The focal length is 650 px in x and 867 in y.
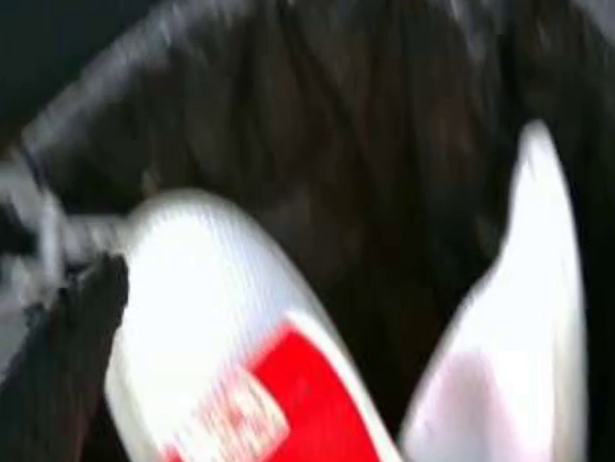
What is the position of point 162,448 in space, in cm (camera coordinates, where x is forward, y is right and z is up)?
(23.1, -5.1, -5.9)

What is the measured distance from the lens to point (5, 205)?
0.707 feet

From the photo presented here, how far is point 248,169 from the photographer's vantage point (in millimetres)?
274

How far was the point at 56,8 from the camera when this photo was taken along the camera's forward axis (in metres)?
0.700

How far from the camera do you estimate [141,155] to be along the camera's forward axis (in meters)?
0.260

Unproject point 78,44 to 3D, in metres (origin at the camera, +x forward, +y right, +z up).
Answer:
(0.729, -0.249, 0.154)

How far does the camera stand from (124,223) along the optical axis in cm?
26.0

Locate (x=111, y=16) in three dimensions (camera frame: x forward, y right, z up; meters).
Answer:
(0.738, -0.215, 0.179)

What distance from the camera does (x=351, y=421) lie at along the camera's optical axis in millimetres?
231

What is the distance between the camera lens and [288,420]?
0.231 metres

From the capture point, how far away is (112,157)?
0.256 metres

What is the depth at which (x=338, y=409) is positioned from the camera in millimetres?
233

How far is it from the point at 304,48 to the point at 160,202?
7.4 centimetres
